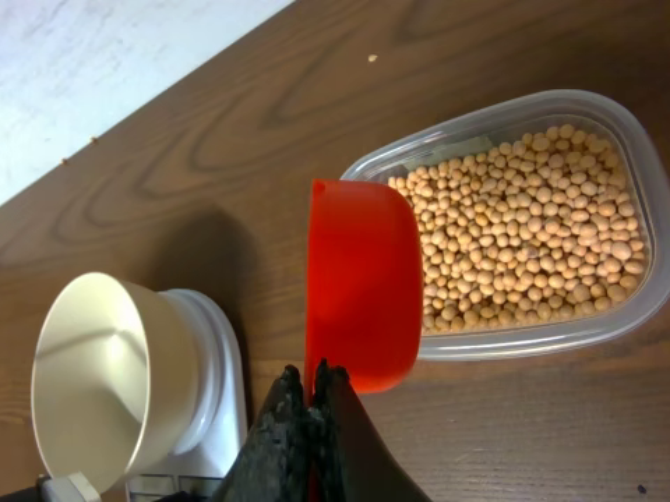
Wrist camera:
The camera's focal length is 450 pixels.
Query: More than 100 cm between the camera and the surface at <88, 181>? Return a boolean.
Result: false
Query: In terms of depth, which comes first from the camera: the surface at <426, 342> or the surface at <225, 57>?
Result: Should be the surface at <426, 342>.
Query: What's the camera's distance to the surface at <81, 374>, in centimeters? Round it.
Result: It's roughly 40 cm from the lens.
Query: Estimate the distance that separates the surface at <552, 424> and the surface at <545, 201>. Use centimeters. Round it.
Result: Estimated: 13 cm.
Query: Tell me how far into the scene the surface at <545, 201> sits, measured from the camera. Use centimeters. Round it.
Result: That's 23 cm.
